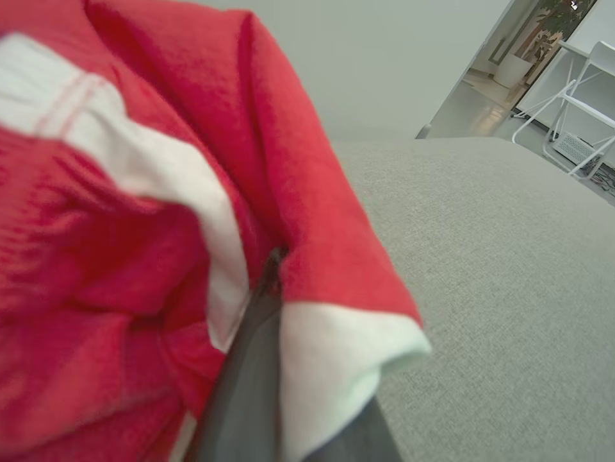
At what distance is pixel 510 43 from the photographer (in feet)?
13.174

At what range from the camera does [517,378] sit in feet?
0.673

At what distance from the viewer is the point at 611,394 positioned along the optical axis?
0.230 meters

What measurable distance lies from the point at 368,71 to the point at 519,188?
0.425m

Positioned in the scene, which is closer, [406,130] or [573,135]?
[406,130]

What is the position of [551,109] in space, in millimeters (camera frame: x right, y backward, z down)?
(2263, -3020, -1127)

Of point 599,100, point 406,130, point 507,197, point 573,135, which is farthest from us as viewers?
point 573,135

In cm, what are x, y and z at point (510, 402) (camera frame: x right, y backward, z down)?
(11.8, -19.0, 10.0)

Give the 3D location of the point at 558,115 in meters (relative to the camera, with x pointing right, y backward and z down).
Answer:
(2.178, -2.833, -1.001)

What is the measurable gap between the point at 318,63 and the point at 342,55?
0.063m

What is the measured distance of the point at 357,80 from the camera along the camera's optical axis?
2.377 feet

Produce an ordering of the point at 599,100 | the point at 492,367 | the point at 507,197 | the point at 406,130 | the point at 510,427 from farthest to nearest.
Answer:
the point at 599,100
the point at 406,130
the point at 507,197
the point at 492,367
the point at 510,427

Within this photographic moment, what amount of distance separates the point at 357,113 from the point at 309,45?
26.4 cm

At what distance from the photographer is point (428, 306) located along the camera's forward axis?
0.222 metres

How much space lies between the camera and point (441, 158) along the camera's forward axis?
1.512 ft

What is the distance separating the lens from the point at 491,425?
0.174 m

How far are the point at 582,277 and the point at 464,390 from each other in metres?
0.257

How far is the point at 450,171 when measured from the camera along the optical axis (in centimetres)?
43.3

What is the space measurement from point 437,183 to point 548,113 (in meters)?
3.546

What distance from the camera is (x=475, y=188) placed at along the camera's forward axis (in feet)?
1.361

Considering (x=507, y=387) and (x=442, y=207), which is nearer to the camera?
(x=507, y=387)

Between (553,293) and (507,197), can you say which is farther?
(507,197)

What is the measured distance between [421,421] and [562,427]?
0.334ft
